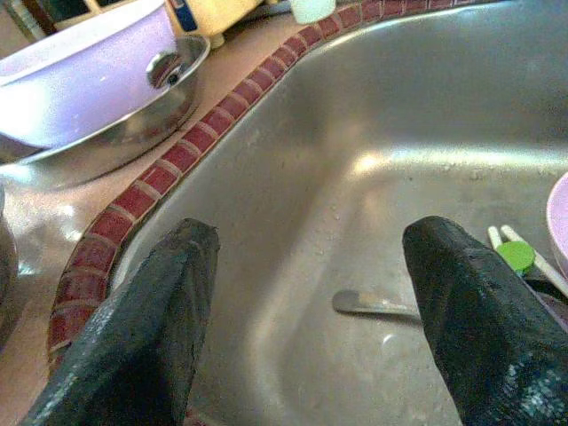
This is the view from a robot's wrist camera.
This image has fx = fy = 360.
Q1. depth check: pixel column 439, row 33 beyond the sink located at column 399, row 106?
A1. nope

Q2. Looking at this photo, what's the depth of the utensil handle located at column 374, row 304 (cm)? Round it. Leave out the unit.
A2. 25

Q3. Quick check: how far is the utensil handle located at column 374, row 304 from the sink located at column 399, row 106 (cm)? Round it. Leave out the unit.
A3. 16

Q4. Depth of pixel column 38, row 280 from the viewer (cm)? Round it. Leave out the unit.
A4. 16

